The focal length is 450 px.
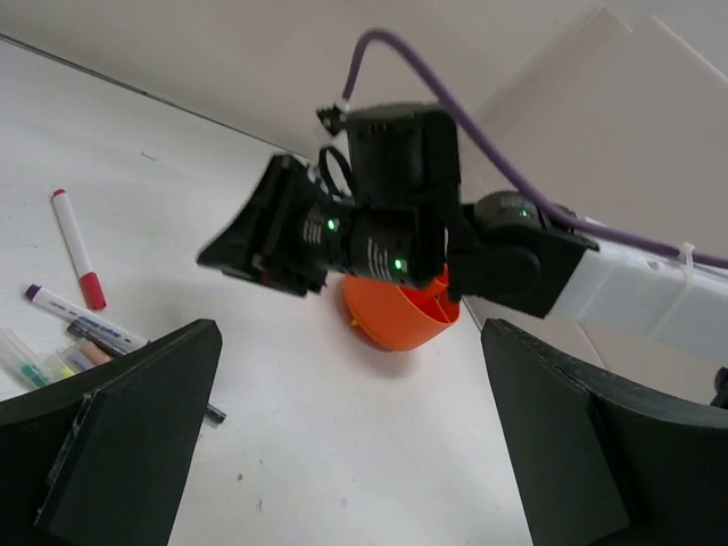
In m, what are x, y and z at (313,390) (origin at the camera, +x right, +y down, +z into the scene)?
(-0.057, 0.118, 0.471)

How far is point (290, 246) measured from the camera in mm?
334

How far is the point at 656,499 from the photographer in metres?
0.063

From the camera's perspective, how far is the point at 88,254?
385mm

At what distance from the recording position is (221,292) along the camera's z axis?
463mm

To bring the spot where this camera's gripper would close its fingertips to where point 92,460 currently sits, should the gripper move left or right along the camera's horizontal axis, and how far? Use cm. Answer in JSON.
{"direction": "left", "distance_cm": 4.5}

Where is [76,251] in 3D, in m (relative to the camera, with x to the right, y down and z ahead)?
(-0.249, -0.024, 0.378)

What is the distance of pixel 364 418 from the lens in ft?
1.639

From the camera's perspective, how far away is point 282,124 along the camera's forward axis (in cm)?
72.9

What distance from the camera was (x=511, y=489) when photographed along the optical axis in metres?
0.610

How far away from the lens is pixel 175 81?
59.8 centimetres

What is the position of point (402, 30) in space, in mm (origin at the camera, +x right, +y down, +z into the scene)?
(52, -375, 664)

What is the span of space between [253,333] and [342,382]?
0.393ft

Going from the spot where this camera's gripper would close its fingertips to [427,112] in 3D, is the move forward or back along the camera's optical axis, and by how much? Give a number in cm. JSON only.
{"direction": "forward", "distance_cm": 10.3}

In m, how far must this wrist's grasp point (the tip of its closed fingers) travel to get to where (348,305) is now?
0.438

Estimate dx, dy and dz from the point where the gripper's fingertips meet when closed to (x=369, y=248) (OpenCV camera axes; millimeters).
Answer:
(7, -37, 146)

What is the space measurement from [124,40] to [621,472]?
65.3 centimetres

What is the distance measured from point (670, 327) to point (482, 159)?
0.719 metres

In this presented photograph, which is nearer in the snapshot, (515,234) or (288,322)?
(515,234)

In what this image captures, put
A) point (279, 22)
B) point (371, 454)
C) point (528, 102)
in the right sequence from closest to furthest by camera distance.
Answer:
point (371, 454)
point (279, 22)
point (528, 102)

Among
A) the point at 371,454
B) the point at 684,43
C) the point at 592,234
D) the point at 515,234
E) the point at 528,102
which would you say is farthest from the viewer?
the point at 528,102

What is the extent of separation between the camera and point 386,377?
22.43 inches

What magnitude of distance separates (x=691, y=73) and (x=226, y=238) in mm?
765

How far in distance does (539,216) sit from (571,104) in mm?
668

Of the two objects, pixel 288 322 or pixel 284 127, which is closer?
pixel 288 322

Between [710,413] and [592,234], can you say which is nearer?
[710,413]

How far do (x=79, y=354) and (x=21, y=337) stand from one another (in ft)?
0.124
